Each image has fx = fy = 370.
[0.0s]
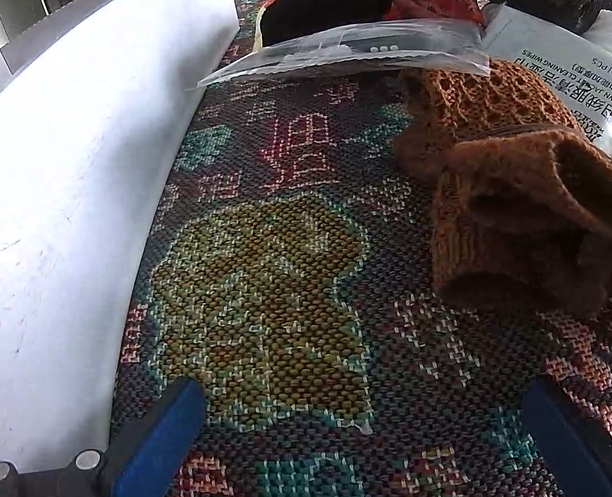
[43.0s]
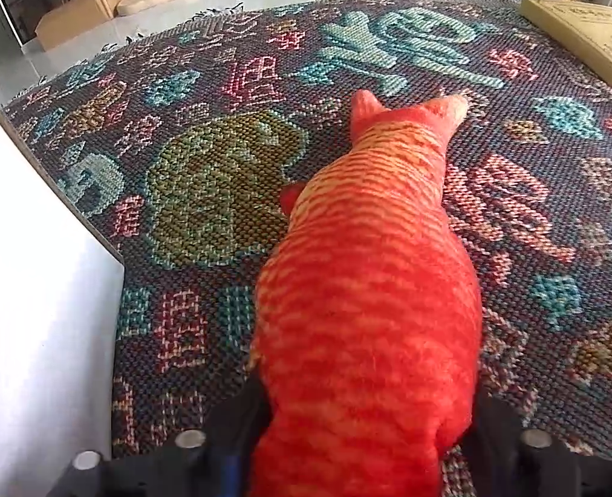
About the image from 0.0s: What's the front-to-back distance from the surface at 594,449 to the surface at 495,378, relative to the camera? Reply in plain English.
Estimated 4.6 centimetres.
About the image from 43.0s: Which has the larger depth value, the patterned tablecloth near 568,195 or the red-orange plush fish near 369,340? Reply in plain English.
The patterned tablecloth.
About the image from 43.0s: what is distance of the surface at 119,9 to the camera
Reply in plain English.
180.6 centimetres, roughly.
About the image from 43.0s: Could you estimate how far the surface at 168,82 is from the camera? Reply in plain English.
The depth is 24.3 centimetres.
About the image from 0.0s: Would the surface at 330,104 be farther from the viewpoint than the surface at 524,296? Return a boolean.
True
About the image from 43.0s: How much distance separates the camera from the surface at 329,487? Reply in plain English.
It's roughly 6.8 centimetres from the lens.
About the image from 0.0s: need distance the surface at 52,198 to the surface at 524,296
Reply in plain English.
Looks like 16.3 centimetres.
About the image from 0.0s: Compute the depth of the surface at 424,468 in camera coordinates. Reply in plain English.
Estimated at 9.0 centimetres.
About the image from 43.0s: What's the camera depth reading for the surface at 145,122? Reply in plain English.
Looks like 22.0 centimetres.
